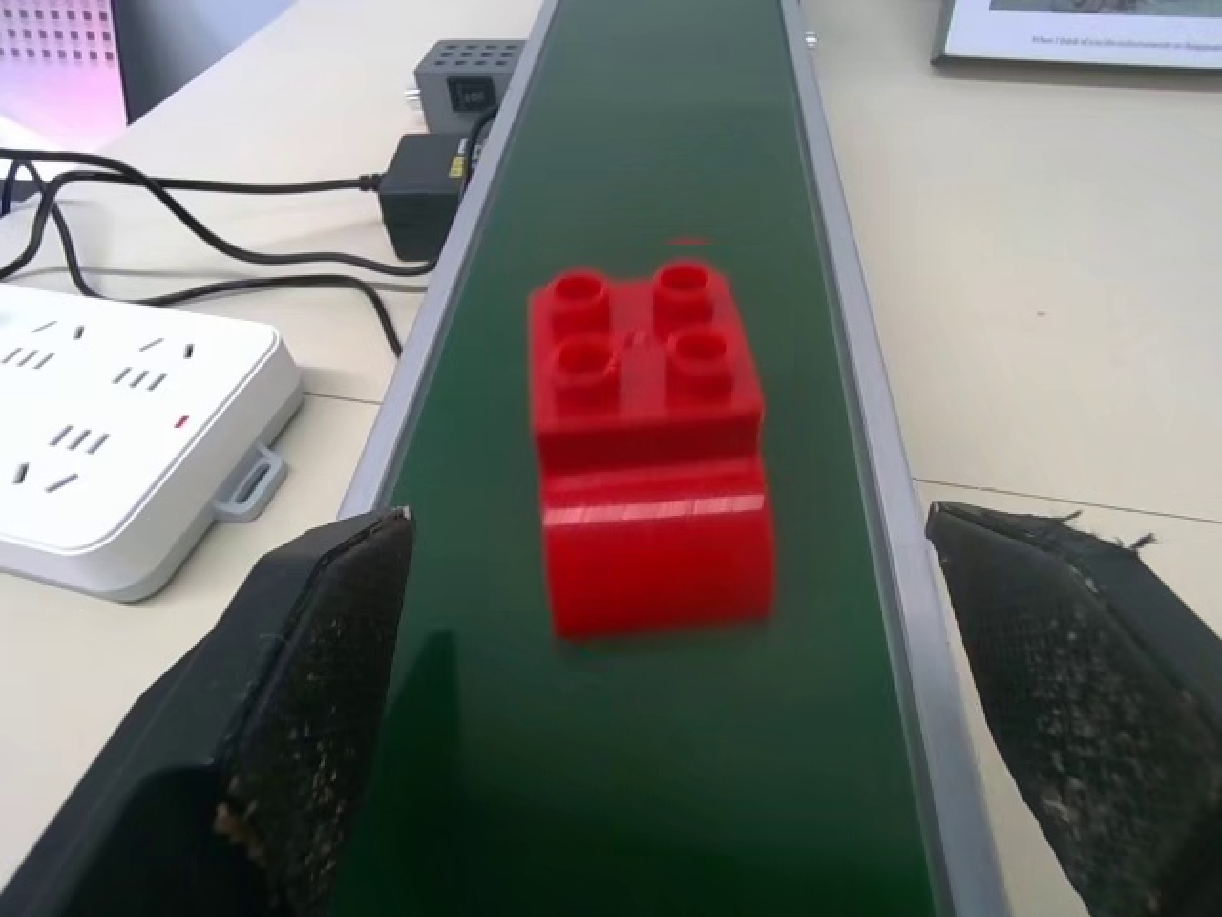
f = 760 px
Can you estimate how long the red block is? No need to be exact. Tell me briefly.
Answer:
About 6 cm, I think.
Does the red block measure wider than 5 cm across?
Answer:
no
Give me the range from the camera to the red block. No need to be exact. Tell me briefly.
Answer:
About 11 cm from the camera.
